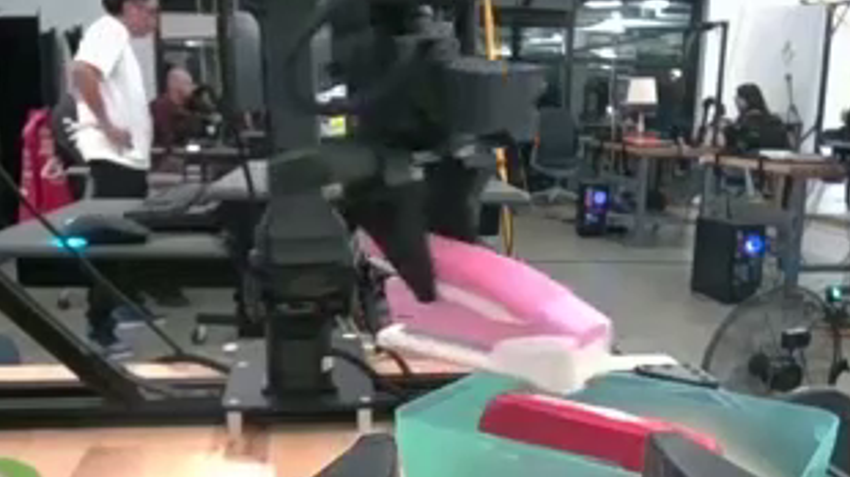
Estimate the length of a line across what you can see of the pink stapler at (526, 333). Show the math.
Actual size ≈ 6.0 cm
Edges: (515, 376), (542, 276)
Size in pixels = √((542 − 515)² + (376 − 276)²) = 104 px
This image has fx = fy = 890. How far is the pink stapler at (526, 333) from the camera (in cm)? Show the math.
Distance = focal length × actual size / size in pixels = 890 × 6.0 / 104 = 51.3 cm
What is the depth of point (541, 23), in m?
5.574
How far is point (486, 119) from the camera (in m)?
0.475
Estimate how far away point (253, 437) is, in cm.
71.5
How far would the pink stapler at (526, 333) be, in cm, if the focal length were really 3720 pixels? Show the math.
Distance = focal length × actual size / size in pixels = 3720 × 6.0 / 104 = 214.6 cm
